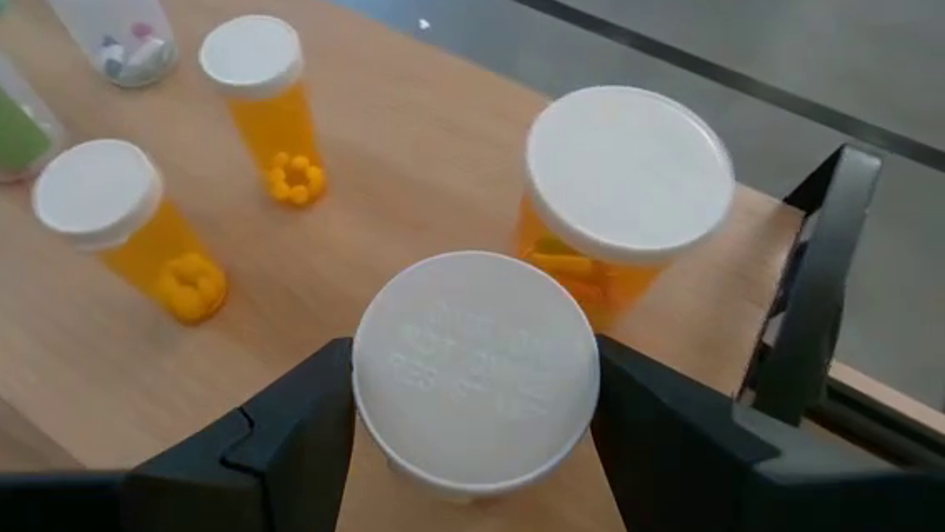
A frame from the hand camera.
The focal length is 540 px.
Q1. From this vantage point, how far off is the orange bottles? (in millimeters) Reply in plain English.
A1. Looks like 122 mm.

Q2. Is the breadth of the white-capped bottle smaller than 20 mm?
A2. No

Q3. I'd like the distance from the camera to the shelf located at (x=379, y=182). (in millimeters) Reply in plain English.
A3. I'd estimate 189 mm.

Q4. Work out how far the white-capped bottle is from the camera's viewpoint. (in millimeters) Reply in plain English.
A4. Its depth is about 94 mm.

